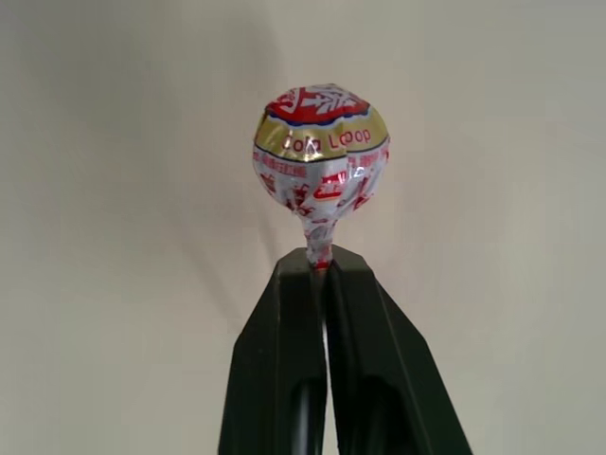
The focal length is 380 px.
Question: Please determine how far apart the surface at (361, 311) and the surface at (350, 191) are. No need to be exact.
Answer: 24 mm.

Question: How far away does the surface at (332, 271) sit from the point where this was shot? No need to be exact.
Answer: 81 mm.

Question: Can the camera see the lollipop right now? Answer yes or no.
Answer: Yes.

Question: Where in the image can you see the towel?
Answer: Not in view.

